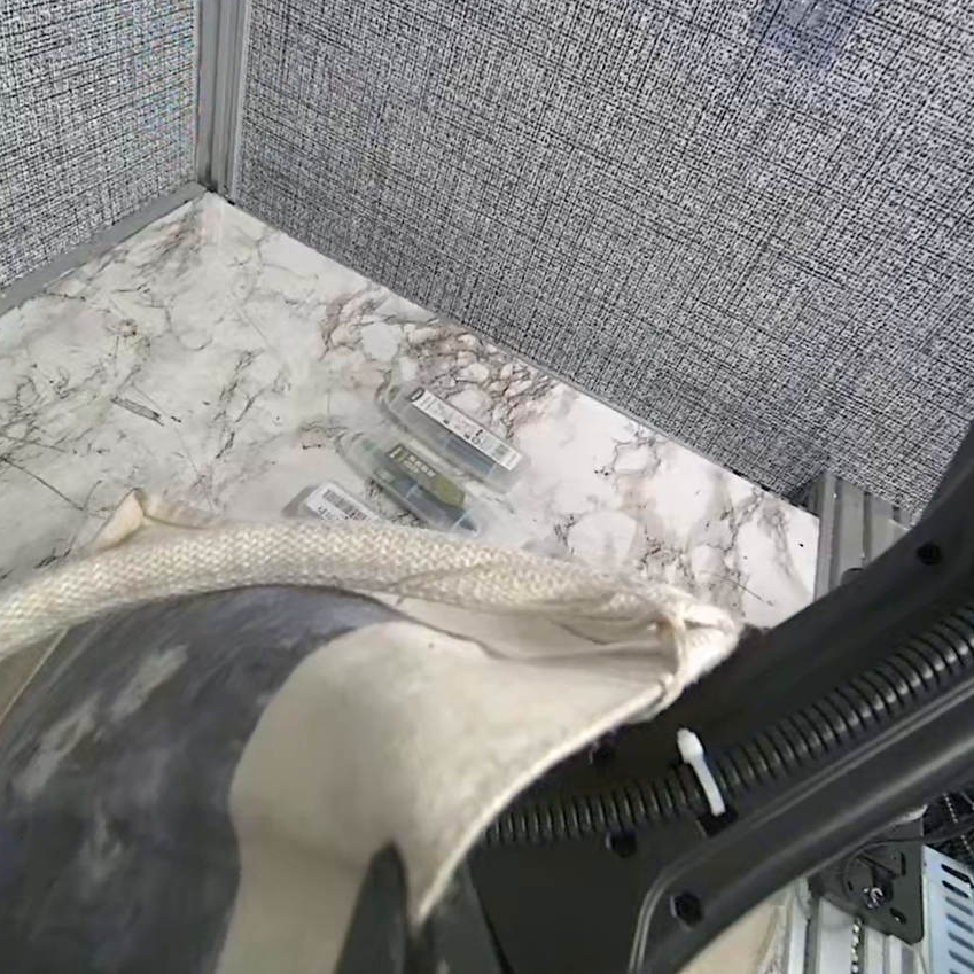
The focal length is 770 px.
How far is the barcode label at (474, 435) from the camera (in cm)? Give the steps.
Physical size ≈ 10.6 cm
Edge pixels: (416, 394), (517, 465)
Size in the image = √((517 − 416)² + (465 − 394)²) = 123 px
Depth = focal length × physical size / size in the image = 770 × 10.6 / 123 = 66.4 cm
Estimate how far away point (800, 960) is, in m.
0.444
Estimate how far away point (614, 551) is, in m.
0.626
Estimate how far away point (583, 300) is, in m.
0.741
